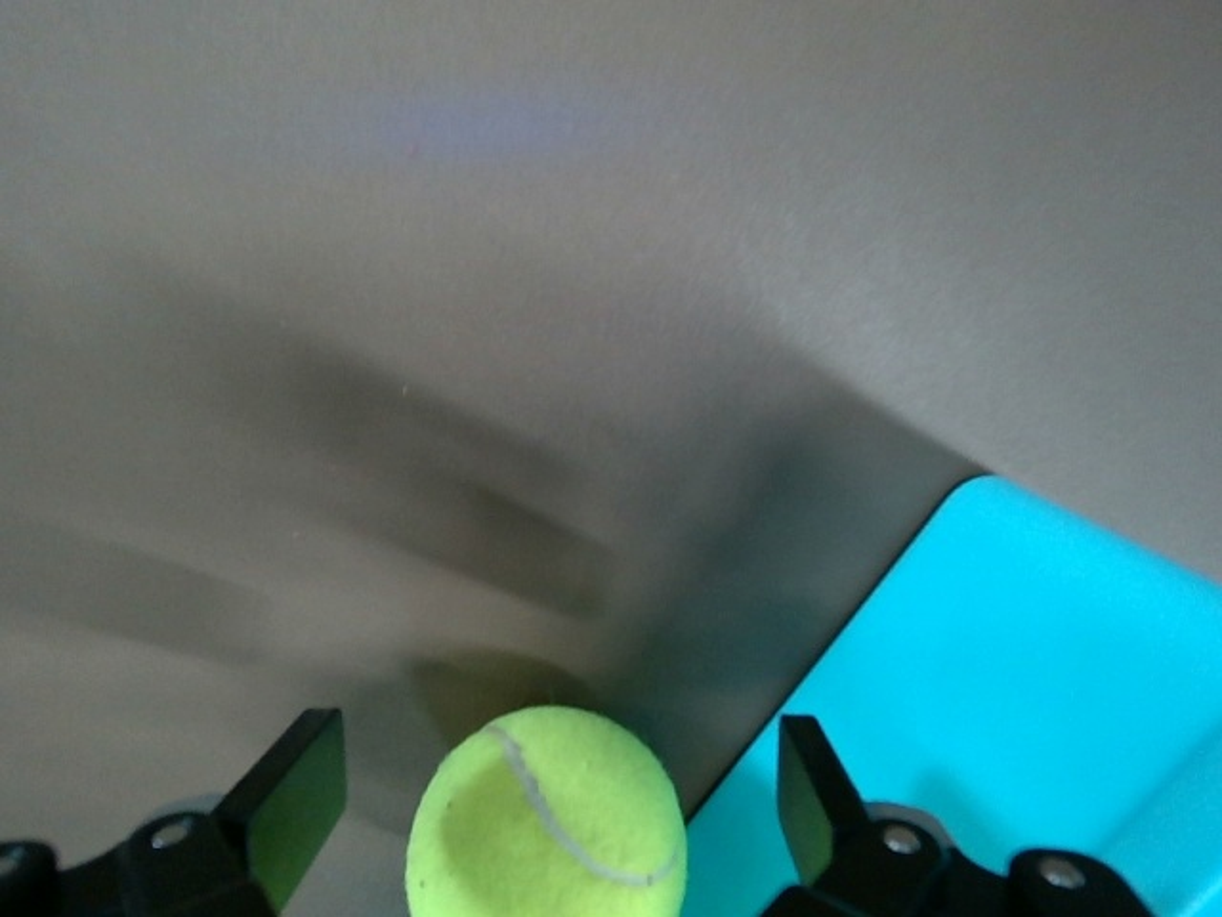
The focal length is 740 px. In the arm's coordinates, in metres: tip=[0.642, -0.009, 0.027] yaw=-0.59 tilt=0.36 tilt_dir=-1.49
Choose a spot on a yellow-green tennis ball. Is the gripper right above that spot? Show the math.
Yellow-green tennis ball: at (548, 816)
Where the gripper would land: (567, 730)
Error right in the picture ≈ -0.007 m
Error up in the picture ≈ -0.008 m
Picture right, in the arm's axes = (cos(yaw), sin(yaw)) = (cos(-0.59), sin(-0.59)) = (0.831, -0.556)
Picture up, in the arm's axes = (-sin(yaw), cos(yaw)) = (0.556, 0.831)
Move = error right · picture right + error up · picture up = -0.007 · (0.831, -0.556) + (-0.008) · (0.556, 0.831) = (-0.010, -0.003) m
New position = tip + move = (0.642, -0.009) + (-0.010, -0.003) = (0.632, -0.012) m
Distance to move = √((-0.010)² + (-0.003)²) = 0.010 m
Lined up (within 0.02 m)? 0.010 < 0.02, so yes
